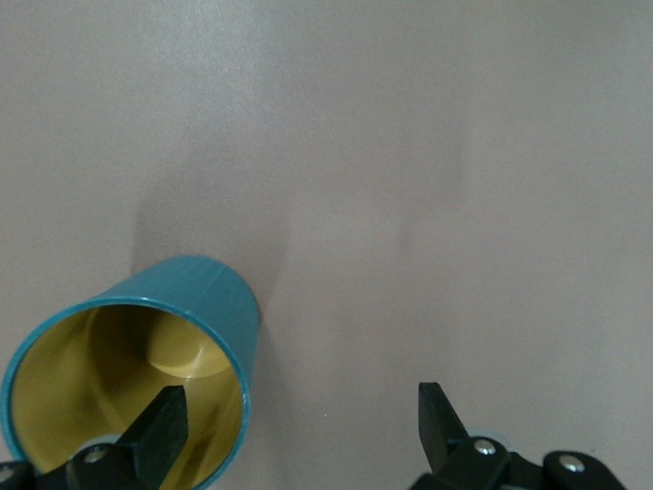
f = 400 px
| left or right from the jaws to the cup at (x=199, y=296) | left |
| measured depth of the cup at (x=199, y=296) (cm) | 15.6 |
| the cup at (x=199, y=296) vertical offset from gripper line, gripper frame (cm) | up 4.1 |
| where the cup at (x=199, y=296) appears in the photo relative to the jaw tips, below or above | above |
